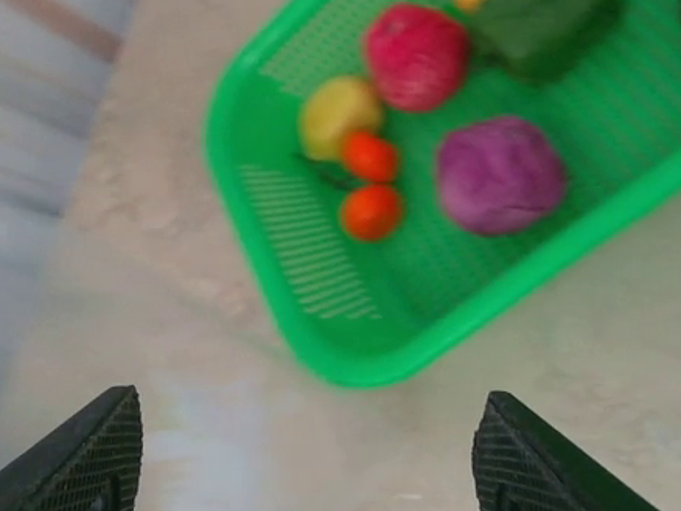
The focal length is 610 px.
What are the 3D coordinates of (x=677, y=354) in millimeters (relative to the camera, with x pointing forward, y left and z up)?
(342, -180, -53)

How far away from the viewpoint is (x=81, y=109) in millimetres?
750

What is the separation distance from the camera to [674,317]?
346 millimetres

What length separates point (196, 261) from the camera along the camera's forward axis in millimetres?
551

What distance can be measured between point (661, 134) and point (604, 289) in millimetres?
97

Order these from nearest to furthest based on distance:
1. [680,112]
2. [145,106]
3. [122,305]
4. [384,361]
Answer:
[384,361] → [680,112] → [122,305] → [145,106]

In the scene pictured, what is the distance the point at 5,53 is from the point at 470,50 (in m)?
0.538

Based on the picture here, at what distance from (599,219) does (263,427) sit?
0.979ft

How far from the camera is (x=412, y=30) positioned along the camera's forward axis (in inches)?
15.52

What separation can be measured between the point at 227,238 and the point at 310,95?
0.150 m

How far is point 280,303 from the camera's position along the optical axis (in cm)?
37.1

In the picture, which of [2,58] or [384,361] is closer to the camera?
[384,361]

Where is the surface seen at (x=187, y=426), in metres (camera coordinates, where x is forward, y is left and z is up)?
(0.513, 0.128, -0.142)

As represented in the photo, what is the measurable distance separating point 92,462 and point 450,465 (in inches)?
13.63

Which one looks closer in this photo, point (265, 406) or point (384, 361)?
point (384, 361)

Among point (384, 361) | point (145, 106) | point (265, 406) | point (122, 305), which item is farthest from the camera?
point (145, 106)

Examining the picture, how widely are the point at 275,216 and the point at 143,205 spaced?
0.246 m

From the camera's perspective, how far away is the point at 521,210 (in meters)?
0.343

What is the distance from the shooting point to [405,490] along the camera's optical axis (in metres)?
0.405

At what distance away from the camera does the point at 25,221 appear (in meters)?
0.723

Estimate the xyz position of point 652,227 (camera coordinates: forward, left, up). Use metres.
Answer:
(0.361, -0.179, 0.017)

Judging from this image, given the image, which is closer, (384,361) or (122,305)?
(384,361)

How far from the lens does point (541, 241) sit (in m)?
0.384
